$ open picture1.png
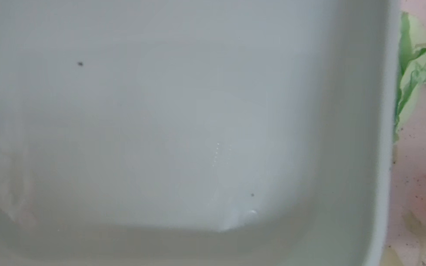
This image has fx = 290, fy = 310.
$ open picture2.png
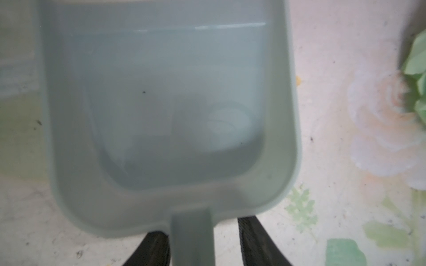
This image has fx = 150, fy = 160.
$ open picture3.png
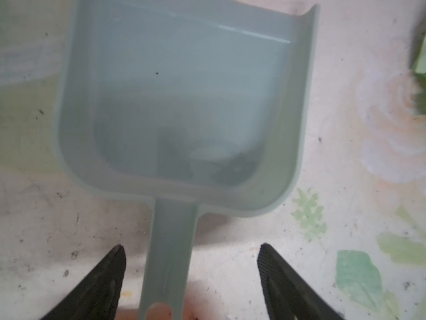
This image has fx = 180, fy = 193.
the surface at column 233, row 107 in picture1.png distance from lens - 4 inches
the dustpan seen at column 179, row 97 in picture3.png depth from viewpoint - 4 inches
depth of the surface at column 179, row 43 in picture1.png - 3 inches
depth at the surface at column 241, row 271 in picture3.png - 5 inches
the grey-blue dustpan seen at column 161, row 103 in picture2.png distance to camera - 4 inches
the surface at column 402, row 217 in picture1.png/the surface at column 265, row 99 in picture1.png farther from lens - The surface at column 402, row 217 in picture1.png
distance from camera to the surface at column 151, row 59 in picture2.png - 3 inches
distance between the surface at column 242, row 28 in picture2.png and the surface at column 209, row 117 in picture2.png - 2 inches
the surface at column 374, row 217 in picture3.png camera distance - 6 inches
